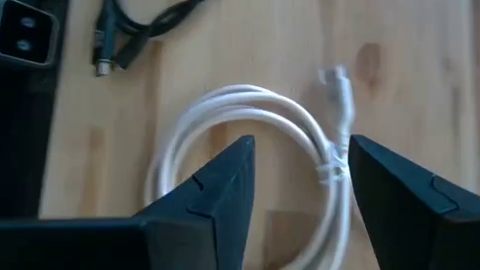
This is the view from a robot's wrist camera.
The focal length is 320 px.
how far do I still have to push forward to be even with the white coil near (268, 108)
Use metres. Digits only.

0.114

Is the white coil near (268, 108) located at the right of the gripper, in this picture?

no

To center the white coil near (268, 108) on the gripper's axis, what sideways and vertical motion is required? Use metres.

left: 0.016 / down: 0.035

